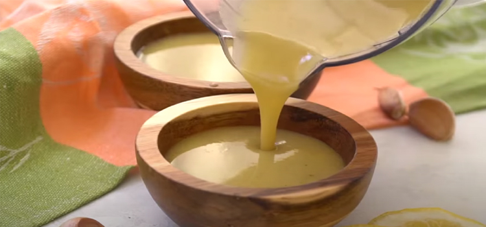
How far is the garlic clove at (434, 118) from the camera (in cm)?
65.9
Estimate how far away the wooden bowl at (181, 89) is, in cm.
64.2
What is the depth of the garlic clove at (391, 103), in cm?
68.4
